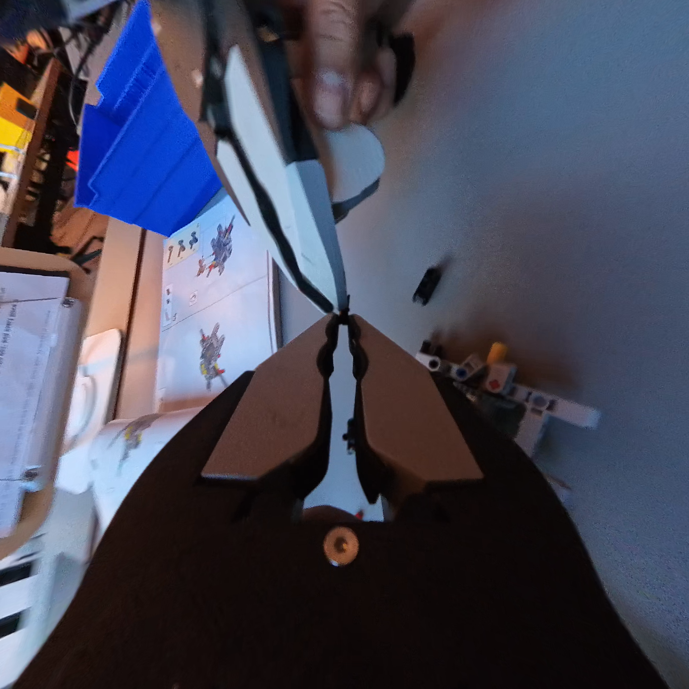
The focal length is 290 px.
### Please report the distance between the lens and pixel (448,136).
Roughly 19.9 cm.

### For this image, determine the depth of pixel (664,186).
Roughly 13.4 cm.

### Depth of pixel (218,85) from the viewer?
Roughly 12.5 cm.

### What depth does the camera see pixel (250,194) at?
Roughly 14.2 cm.

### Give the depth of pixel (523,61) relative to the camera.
Roughly 18.0 cm.

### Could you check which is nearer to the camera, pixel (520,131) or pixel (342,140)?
Pixel (342,140).

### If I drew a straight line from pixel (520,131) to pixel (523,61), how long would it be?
Roughly 5.0 cm.

